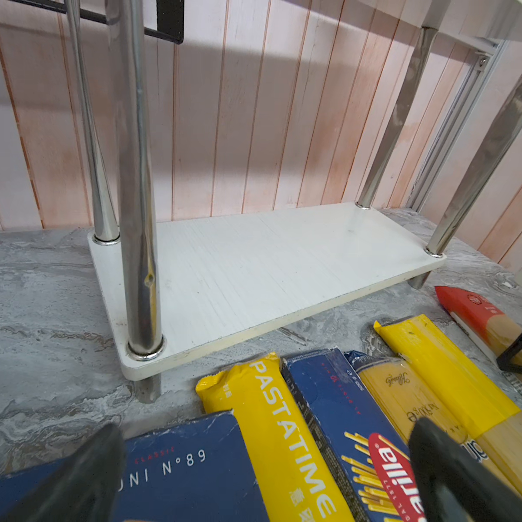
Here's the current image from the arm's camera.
> Along the line the hand is pointing, how far ahead of the fingertips does the wide box located at (182,479) lie (centimetres)?
Around 4.3 centimetres to go.
> How much higher or lower than the tool line is the wide box located at (182,479), as seen by the wrist camera (centimetres)?
Move 9.6 centimetres down.
> How much left-right adjustment before the fingers are lined up with the wide box located at (182,479) (centimetres)?
Just about 4.9 centimetres left.
